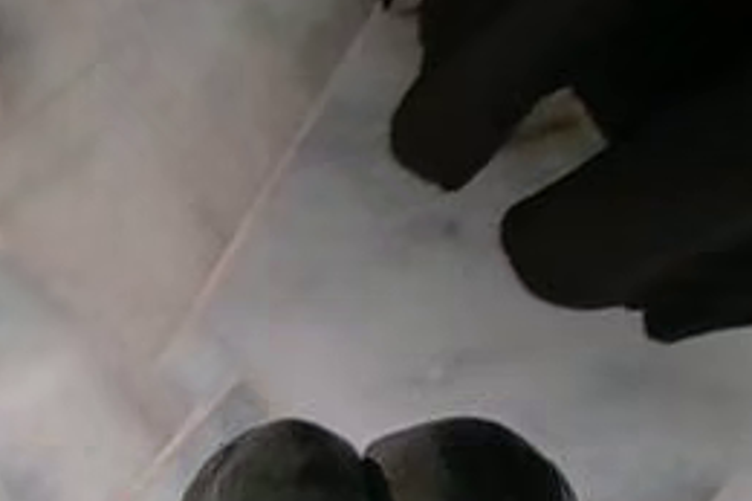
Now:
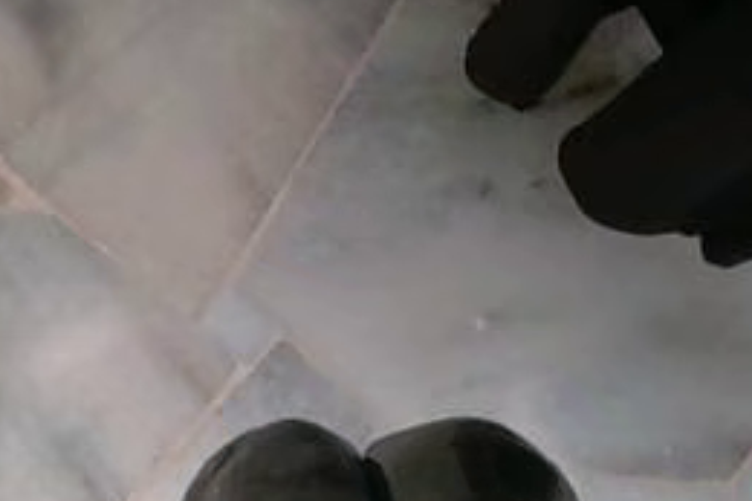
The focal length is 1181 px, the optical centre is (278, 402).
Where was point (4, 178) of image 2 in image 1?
out of view
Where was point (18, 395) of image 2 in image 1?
out of view
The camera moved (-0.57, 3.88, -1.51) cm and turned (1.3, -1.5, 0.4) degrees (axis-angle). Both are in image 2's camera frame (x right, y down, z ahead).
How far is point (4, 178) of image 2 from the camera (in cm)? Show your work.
In image 1: out of view, so can't triangulate
Depth by eye ≈ 67.8 cm
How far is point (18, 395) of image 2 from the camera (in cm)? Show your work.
In image 1: out of view, so can't triangulate
Depth by eye ≈ 66.8 cm
